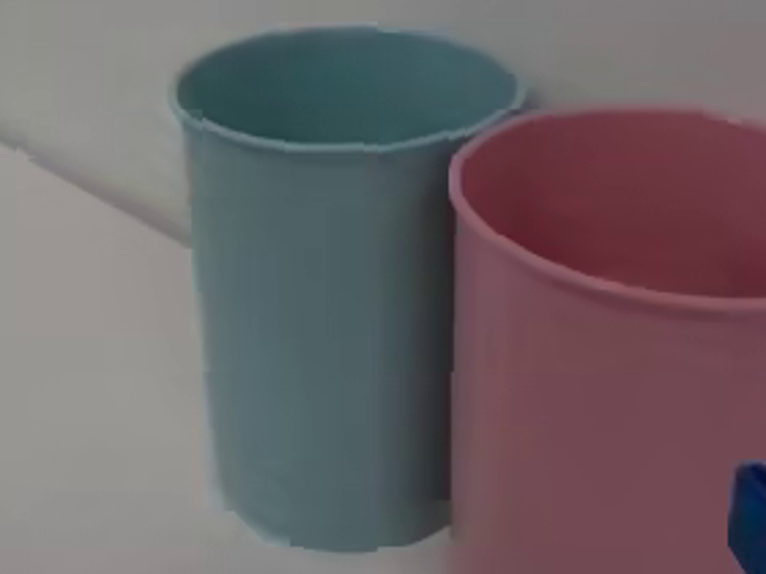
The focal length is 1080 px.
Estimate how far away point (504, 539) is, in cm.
41.3
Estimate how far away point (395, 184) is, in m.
0.440
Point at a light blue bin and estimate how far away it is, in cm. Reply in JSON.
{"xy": [321, 225], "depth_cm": 44.9}
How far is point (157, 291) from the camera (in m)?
0.763
